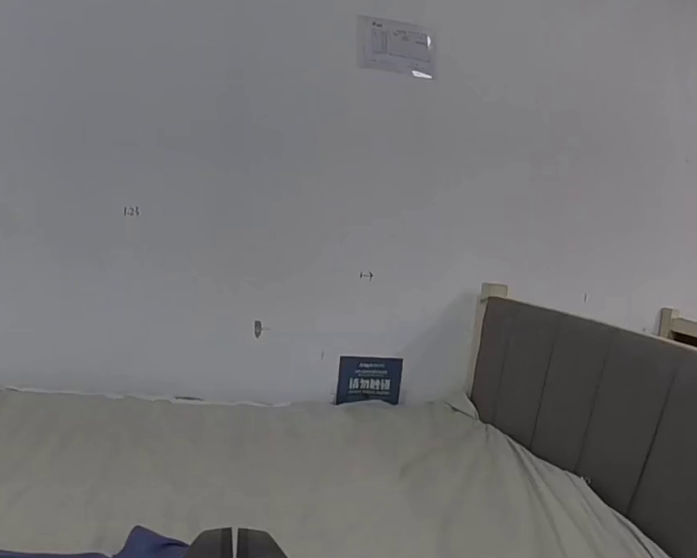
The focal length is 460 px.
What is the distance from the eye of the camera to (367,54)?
1.190 metres

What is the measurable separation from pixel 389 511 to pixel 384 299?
2.204 feet

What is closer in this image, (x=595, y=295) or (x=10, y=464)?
(x=10, y=464)

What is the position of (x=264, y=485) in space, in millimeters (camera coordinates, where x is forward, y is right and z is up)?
(676, -125, -328)

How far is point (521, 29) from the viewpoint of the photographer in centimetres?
130.1

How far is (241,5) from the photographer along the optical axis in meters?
1.097

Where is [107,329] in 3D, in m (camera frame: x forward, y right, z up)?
(1.067, -0.614, -0.123)

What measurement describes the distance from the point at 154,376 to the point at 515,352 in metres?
0.900

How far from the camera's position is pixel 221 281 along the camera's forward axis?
1136mm

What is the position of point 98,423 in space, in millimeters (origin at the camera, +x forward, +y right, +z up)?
(822, -512, -296)

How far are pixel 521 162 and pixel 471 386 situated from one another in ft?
2.183

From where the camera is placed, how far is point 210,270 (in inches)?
44.35

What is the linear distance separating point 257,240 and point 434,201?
0.493m

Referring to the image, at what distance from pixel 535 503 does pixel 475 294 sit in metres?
0.715

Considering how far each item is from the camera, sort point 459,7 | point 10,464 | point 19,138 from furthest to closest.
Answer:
point 459,7 > point 19,138 > point 10,464

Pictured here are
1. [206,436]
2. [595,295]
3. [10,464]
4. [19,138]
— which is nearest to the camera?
[10,464]

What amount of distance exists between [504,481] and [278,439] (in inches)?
17.51

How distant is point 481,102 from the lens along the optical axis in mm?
1279

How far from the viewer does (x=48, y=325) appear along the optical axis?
1026 millimetres

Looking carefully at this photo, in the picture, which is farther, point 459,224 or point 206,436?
point 459,224

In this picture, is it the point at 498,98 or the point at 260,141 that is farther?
the point at 498,98

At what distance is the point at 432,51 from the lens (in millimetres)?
1234

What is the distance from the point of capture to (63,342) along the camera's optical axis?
3.403 feet
